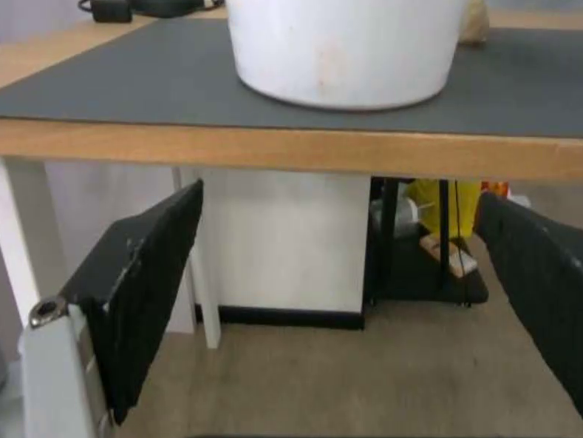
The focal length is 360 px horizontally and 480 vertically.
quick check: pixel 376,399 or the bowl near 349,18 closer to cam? Of the bowl near 349,18 and pixel 376,399, the one nearer the lens is the bowl near 349,18.
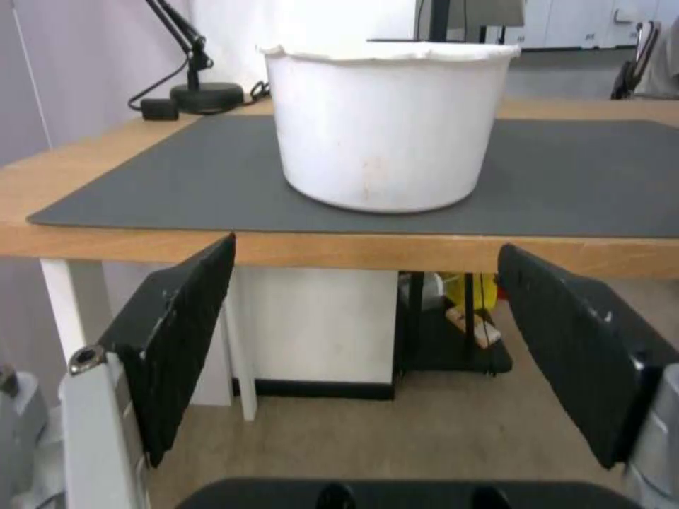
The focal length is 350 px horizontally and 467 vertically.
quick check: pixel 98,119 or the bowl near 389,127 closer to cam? Of the bowl near 389,127 and pixel 98,119, the one nearer the lens is the bowl near 389,127.
